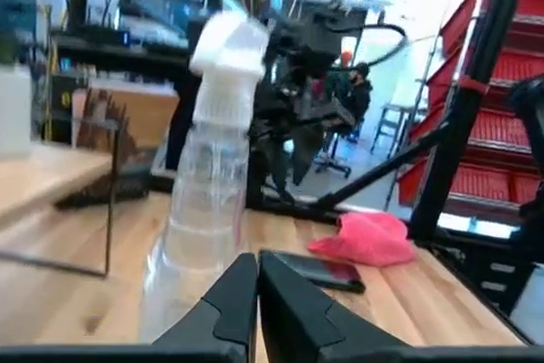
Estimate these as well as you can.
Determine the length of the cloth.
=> I'd say 16 cm.
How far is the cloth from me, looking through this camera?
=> It's 61 cm away.
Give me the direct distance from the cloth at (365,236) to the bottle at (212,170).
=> It comes to 49 cm.
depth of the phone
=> I'd estimate 54 cm.
